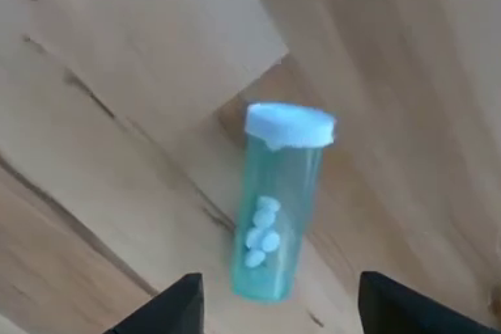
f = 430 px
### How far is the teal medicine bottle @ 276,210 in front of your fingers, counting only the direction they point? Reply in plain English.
The remaining forward travel before the fingers are even with the teal medicine bottle @ 276,210 is 43 millimeters.

